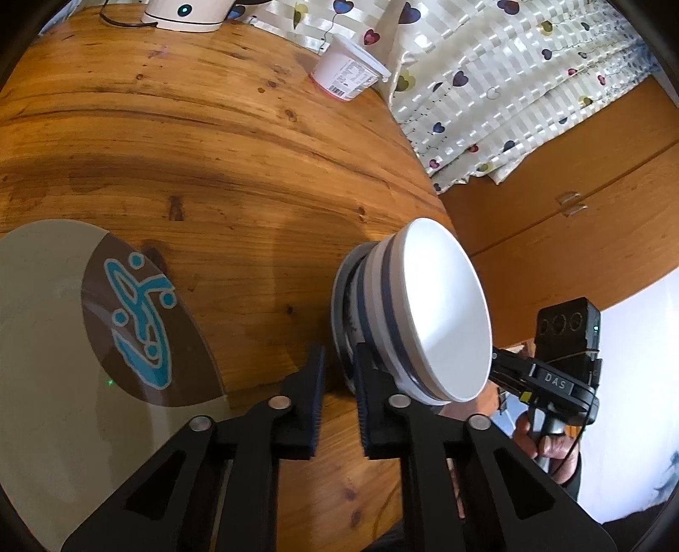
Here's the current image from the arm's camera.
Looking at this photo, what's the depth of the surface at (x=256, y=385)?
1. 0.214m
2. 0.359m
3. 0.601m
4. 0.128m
4
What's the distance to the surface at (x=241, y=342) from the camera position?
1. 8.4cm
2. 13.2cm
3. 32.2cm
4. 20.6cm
2
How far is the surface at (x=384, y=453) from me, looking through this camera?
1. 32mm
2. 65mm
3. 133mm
2
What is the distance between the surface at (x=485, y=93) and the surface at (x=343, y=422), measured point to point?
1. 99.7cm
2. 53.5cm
1
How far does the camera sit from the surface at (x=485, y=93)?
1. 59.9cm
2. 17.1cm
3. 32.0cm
1
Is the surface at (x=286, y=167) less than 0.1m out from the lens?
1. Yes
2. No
2
